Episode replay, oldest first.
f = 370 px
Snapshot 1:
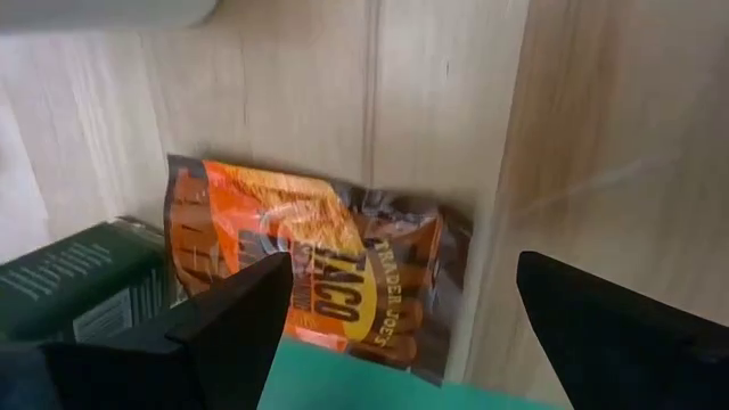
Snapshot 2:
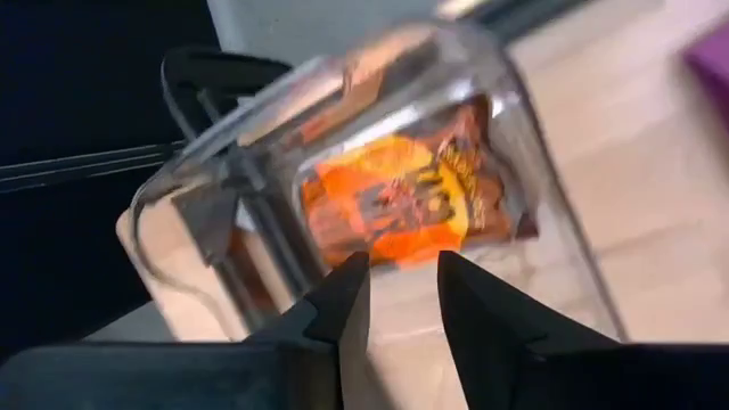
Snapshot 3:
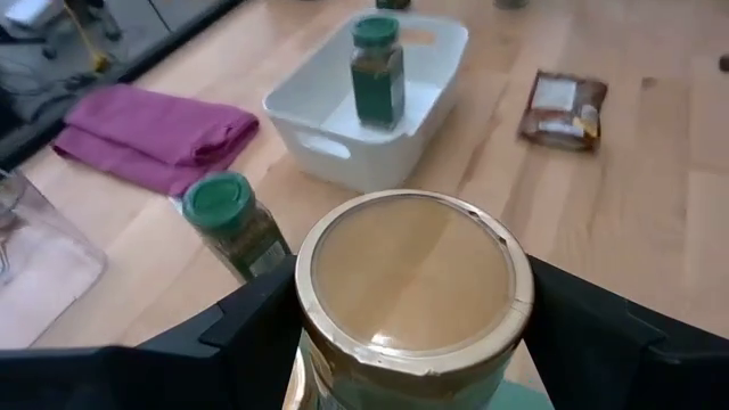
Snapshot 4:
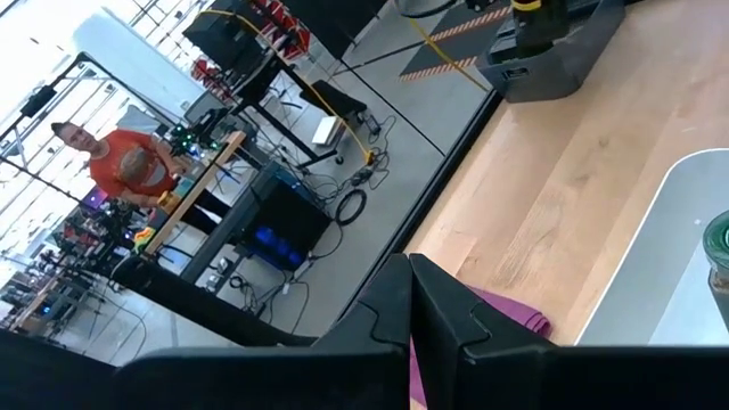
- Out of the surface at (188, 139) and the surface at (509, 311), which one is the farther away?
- the surface at (188, 139)
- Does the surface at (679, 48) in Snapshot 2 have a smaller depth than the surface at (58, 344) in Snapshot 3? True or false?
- true
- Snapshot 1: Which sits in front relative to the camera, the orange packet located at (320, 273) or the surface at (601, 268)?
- the surface at (601, 268)
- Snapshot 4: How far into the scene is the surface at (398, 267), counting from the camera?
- approximately 9.2 cm
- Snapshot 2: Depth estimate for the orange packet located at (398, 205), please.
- approximately 20.4 cm
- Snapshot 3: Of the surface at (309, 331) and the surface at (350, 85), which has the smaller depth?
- the surface at (309, 331)
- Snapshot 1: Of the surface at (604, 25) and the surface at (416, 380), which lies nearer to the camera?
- the surface at (604, 25)
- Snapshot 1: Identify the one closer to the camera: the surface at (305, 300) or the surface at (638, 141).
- the surface at (638, 141)
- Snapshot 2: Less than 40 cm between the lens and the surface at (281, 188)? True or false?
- true
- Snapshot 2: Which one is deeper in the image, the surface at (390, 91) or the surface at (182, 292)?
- the surface at (182, 292)
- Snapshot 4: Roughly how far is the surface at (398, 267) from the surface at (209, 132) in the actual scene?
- approximately 293.4 cm
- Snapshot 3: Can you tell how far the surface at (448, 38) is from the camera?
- approximately 39.0 cm
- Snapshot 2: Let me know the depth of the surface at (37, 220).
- approximately 72.9 cm
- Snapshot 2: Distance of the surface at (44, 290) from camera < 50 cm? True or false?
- false
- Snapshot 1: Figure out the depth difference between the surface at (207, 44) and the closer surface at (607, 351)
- approximately 6.5 cm
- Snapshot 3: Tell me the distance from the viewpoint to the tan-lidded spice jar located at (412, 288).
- approximately 9.1 cm
